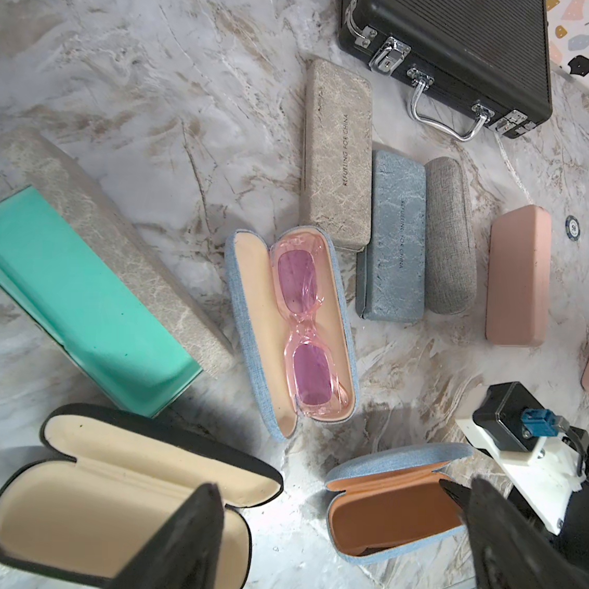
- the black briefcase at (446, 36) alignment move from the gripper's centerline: right by 0.108 meters, then up by 0.154 meters
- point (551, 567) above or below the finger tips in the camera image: below
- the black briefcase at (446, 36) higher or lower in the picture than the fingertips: higher
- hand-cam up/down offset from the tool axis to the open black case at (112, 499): down by 0.139 meters
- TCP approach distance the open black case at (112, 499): 0.098 meters
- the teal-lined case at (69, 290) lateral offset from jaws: left by 0.191 meters
